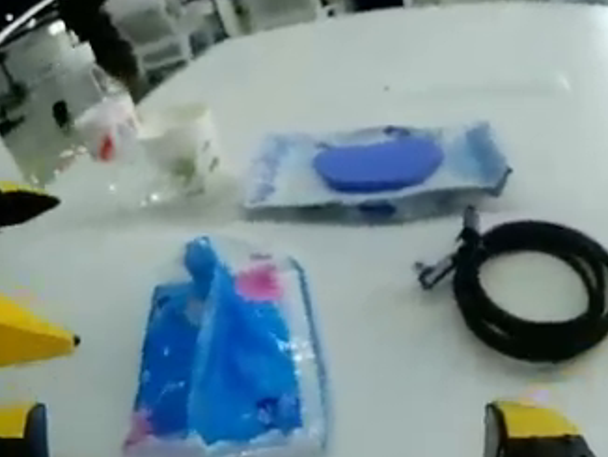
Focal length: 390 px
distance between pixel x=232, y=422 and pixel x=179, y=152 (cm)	23.0
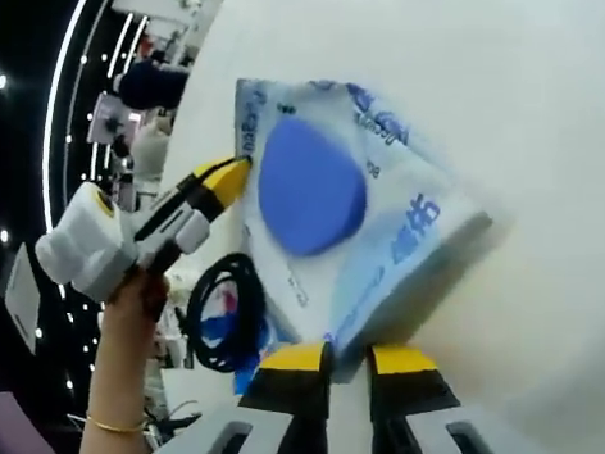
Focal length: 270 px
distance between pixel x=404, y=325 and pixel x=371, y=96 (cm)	11.1
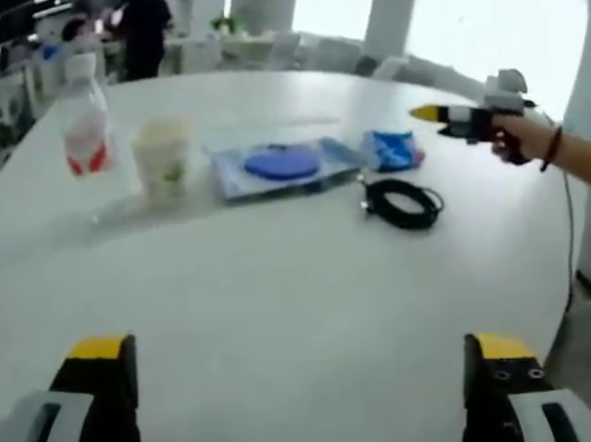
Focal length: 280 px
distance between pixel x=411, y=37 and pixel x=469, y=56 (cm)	69.4
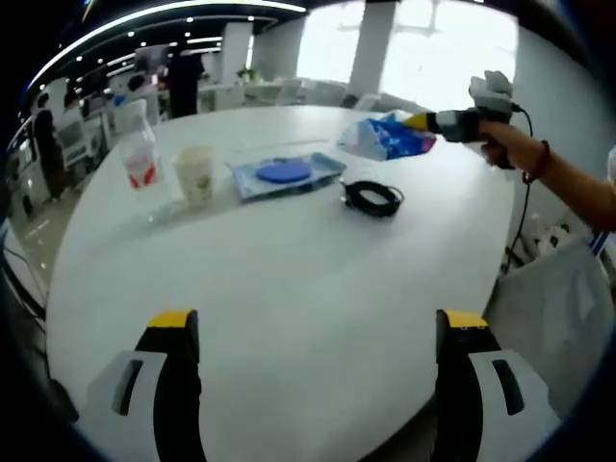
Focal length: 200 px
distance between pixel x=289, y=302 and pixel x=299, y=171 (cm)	25.5
